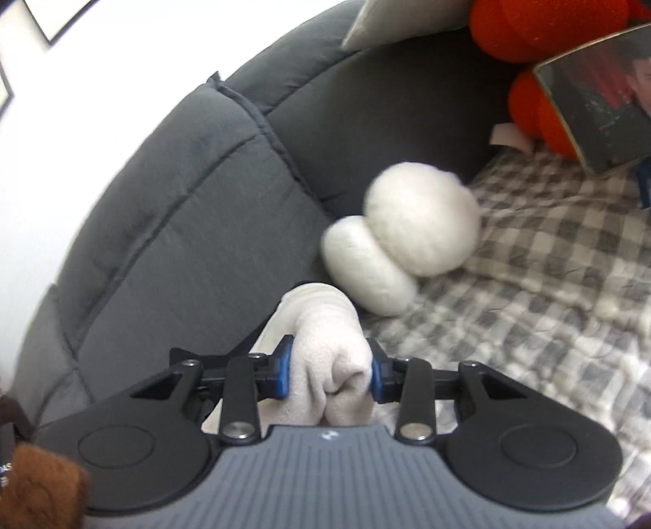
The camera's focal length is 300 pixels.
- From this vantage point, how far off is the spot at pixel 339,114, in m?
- Around 0.408 m
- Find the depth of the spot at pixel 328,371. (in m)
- Around 0.106 m
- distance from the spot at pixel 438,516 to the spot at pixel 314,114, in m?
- Around 0.474 m
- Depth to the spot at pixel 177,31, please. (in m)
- Around 0.492 m
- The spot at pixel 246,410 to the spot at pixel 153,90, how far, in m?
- Around 0.743 m
